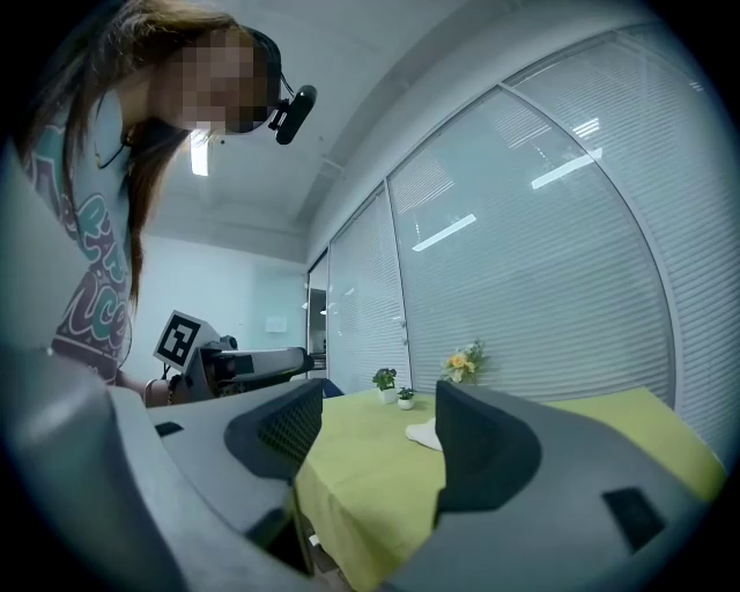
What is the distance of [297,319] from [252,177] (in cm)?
230.6

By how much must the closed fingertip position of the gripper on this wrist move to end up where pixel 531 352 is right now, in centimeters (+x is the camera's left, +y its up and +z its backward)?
(-54.4, -13.7, -35.3)

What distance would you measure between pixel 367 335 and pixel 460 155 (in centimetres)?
126.1

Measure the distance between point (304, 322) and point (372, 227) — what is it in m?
1.815

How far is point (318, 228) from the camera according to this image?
253.2 centimetres

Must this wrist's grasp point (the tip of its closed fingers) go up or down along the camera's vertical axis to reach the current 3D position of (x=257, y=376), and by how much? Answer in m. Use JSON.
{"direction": "down", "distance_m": 0.027}

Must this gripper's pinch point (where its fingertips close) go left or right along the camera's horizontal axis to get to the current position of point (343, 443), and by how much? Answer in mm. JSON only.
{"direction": "left", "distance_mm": 69}

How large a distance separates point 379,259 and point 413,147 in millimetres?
877

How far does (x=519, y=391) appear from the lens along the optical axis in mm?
465

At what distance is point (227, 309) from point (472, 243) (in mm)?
2722

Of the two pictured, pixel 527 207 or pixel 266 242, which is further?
pixel 266 242

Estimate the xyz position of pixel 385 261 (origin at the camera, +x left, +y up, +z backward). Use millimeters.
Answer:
(-81, 231, -1159)

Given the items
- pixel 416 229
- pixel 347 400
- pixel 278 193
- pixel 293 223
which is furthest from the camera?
pixel 293 223

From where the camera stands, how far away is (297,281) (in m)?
2.630

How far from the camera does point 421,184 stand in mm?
967

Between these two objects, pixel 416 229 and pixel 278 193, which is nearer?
pixel 416 229

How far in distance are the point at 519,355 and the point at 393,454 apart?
0.522 m

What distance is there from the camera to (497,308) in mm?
578

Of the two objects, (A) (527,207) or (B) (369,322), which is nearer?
(A) (527,207)

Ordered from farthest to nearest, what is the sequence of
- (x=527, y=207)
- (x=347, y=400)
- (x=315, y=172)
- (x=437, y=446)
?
1. (x=315, y=172)
2. (x=347, y=400)
3. (x=527, y=207)
4. (x=437, y=446)

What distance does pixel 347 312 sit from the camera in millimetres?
1493

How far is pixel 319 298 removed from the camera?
2.747m

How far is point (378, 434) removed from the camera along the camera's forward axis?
418 millimetres

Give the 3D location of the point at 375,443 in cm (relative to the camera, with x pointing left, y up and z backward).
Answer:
(-0.4, -37.7, -36.9)

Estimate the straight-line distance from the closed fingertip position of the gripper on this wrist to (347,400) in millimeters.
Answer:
808

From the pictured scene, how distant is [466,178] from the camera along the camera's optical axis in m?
0.713

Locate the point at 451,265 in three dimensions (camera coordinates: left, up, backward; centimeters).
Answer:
(-36.0, 14.2, -76.1)
